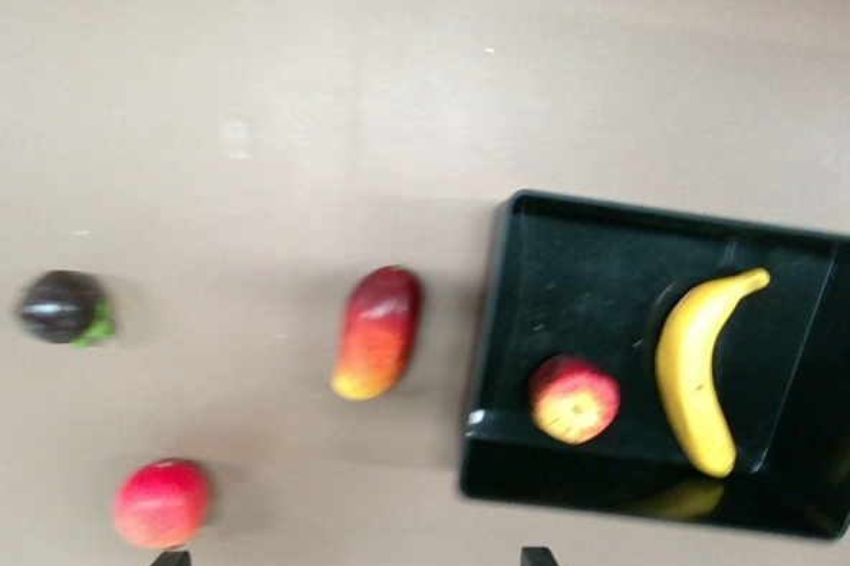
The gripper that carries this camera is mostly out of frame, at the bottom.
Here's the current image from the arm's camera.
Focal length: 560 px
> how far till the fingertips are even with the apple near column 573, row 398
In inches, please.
11.5 inches
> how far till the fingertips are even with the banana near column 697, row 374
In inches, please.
12.4 inches
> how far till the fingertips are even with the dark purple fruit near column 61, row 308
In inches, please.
11.7 inches
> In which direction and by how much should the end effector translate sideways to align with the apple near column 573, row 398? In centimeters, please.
right 15.6 centimeters
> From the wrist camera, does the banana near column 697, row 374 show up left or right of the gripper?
right
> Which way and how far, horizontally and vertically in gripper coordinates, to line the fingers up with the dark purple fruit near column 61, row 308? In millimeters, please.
left 264 millimeters, up 72 millimeters
